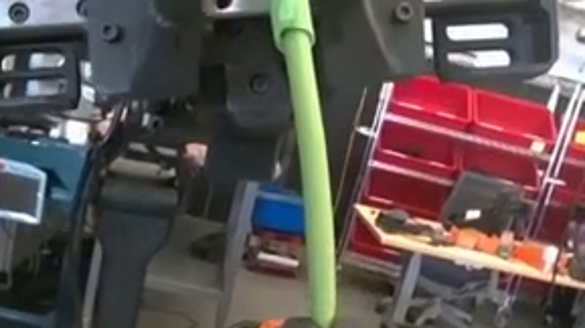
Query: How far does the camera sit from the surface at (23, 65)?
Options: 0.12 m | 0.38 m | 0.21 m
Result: 0.21 m
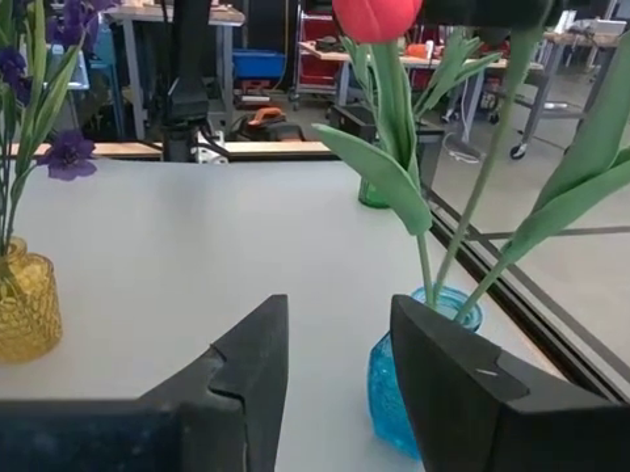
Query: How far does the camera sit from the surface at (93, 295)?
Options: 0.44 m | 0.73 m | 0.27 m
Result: 0.44 m
